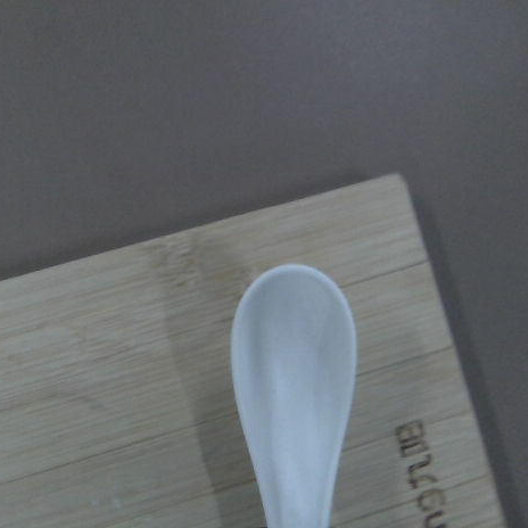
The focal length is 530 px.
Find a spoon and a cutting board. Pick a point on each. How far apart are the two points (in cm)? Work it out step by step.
Spoon: pixel (291, 338), depth ≈ 17.0 cm
Cutting board: pixel (67, 418), depth ≈ 17.3 cm
Offset across the image ≈ 7.8 cm
Depth offset = 17.3 − 17.0 = 0.3 cm
Total distance = √(offset across the image² + depth offset²) = √(7.8² + 0.3²) = 7.8 cm
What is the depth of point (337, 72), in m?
0.21
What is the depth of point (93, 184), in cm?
19.8
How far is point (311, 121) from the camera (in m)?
0.21
